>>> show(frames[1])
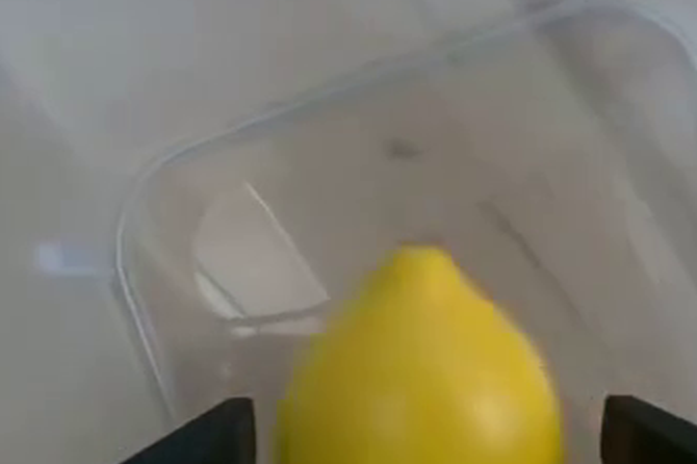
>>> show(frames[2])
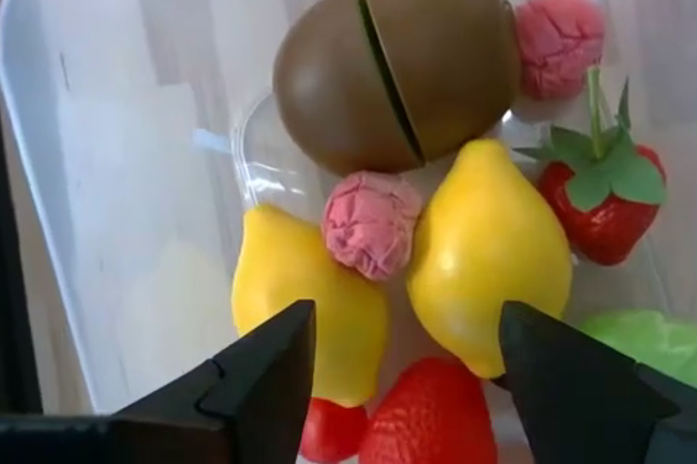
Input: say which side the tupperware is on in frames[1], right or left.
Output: Right.
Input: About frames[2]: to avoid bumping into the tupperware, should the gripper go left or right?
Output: Right.
